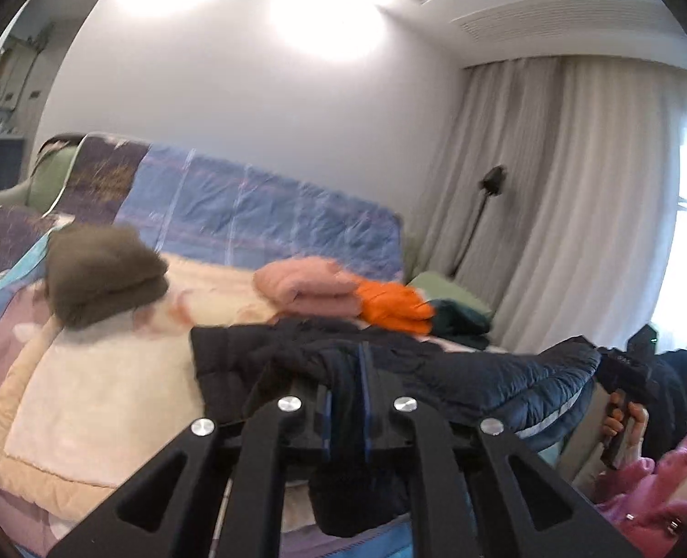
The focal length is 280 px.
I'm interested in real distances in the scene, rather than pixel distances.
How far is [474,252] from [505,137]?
0.806 meters

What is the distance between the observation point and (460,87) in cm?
180.5

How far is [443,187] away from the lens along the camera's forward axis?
186.6cm

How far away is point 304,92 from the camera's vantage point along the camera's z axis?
1.384 meters

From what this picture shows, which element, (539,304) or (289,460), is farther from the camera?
(539,304)

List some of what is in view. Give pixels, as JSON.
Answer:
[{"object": "dark navy puffer jacket", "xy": [480, 376]}]

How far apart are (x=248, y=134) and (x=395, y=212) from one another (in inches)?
44.42

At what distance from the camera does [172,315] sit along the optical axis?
0.453 metres

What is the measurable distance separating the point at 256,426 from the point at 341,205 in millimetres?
1570

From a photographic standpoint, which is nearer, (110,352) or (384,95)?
(110,352)

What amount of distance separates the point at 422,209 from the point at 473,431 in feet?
6.903

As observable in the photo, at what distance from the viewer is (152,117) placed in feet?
3.494

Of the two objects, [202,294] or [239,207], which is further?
[239,207]

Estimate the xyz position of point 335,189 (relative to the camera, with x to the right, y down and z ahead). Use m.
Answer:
(-0.047, -0.554, 1.679)

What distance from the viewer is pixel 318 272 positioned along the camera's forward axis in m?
0.682

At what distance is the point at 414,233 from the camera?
6.747 ft

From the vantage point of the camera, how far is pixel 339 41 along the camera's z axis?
4.311 ft

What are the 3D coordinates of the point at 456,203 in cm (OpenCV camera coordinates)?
(76.7, -51.5, 176.1)
